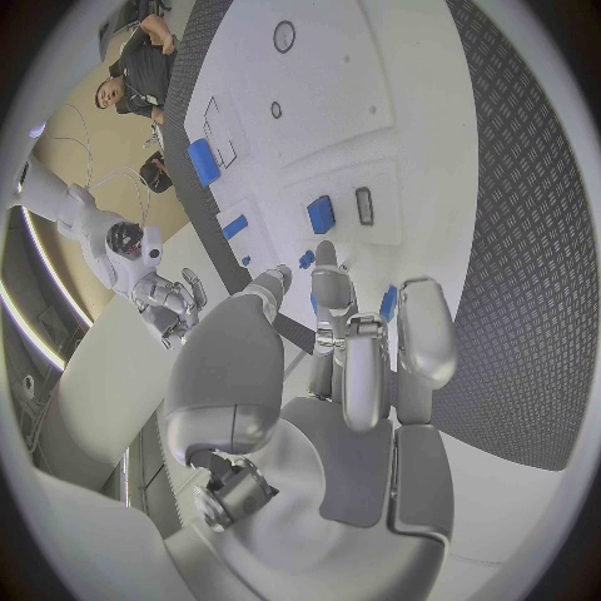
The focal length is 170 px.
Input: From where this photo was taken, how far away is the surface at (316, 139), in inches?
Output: The depth is 4.0in.
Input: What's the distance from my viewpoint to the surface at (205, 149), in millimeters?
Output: I'd say 188mm.
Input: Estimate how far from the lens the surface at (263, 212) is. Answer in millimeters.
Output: The depth is 207mm.
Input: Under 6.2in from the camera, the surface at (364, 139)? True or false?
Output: True
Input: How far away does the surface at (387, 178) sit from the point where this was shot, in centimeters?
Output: I'd estimate 8.9cm.
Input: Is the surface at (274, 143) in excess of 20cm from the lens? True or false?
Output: False
